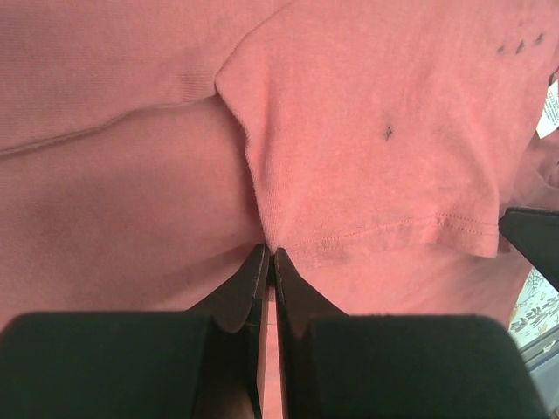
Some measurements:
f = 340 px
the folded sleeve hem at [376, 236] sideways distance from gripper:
right: 6 centimeters
